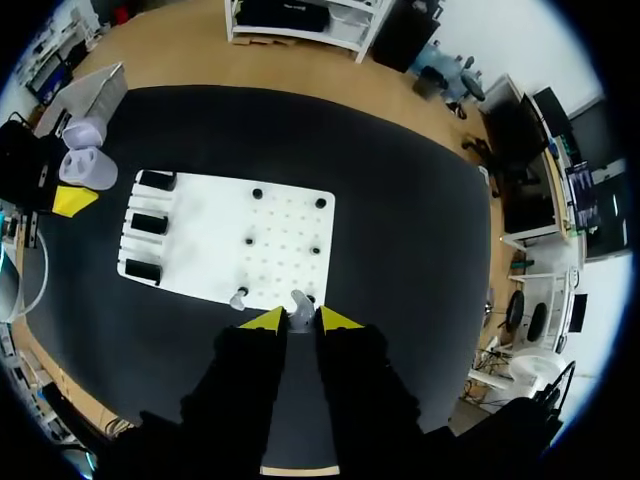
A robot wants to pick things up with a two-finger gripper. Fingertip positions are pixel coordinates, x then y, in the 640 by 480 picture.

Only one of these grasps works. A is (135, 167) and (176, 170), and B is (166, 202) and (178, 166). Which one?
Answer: B

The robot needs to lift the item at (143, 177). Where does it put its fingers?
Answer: [[157, 198], [166, 169]]

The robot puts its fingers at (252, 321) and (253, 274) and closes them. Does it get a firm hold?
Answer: No

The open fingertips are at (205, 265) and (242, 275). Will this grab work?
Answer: No

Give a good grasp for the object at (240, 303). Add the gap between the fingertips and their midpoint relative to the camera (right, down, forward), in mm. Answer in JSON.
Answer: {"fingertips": [[225, 292], [255, 299]], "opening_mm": 37, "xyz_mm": [-79, 74, 232]}

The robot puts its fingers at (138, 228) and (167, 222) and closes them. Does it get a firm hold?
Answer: No

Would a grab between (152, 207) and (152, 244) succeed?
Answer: Yes

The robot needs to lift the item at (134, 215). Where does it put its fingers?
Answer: [[152, 242], [159, 210]]

